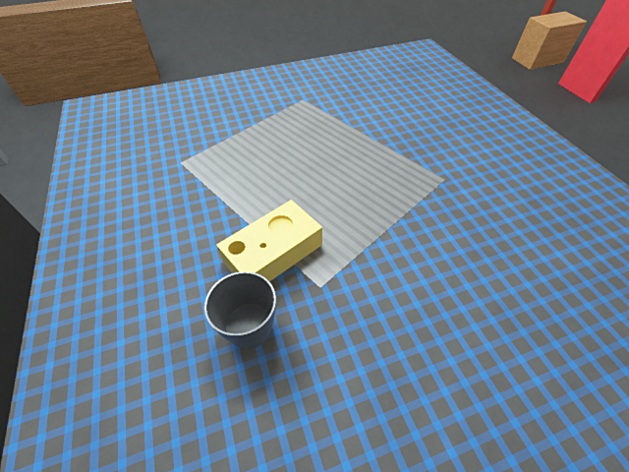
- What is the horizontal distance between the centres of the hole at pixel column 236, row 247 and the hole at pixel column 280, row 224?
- 60 millimetres
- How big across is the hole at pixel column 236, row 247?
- 20 millimetres
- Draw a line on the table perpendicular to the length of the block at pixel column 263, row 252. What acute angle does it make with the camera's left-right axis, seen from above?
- 49 degrees
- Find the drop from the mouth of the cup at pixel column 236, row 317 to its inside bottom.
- 51 millimetres
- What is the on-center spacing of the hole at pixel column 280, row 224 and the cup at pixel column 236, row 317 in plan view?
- 120 millimetres
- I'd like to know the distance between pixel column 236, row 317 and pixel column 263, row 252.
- 77 millimetres
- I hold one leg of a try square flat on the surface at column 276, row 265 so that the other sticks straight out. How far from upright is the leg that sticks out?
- 90 degrees
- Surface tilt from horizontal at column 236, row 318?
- 1 degree
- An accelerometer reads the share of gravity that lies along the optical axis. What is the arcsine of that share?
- 52 degrees
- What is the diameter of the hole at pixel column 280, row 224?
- 31 millimetres
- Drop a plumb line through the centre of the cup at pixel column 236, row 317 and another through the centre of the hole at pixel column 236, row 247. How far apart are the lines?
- 83 millimetres
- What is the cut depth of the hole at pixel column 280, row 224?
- 6 millimetres
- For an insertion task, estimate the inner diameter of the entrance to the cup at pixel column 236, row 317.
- 64 millimetres
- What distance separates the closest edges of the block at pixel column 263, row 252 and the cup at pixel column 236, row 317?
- 8 millimetres
